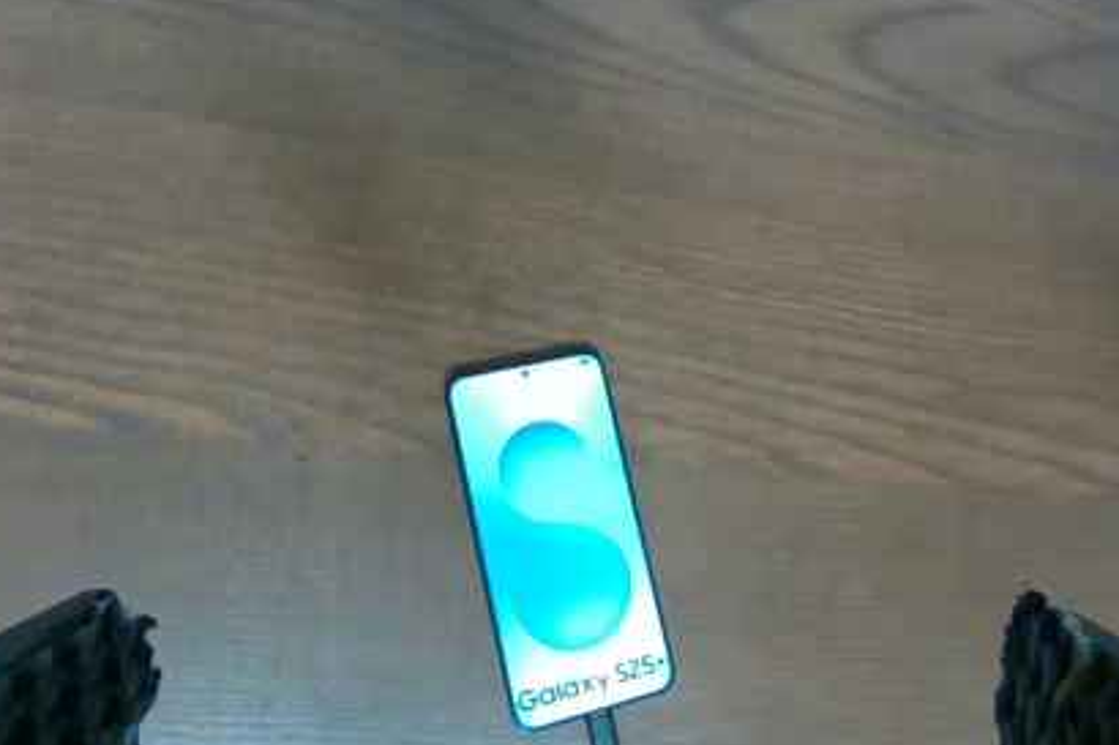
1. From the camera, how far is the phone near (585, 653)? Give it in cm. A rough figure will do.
Approx. 39 centimetres.
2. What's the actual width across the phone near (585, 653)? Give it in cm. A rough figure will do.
Approx. 7 centimetres.
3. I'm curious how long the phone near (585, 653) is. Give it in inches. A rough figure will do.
Approx. 6 inches.
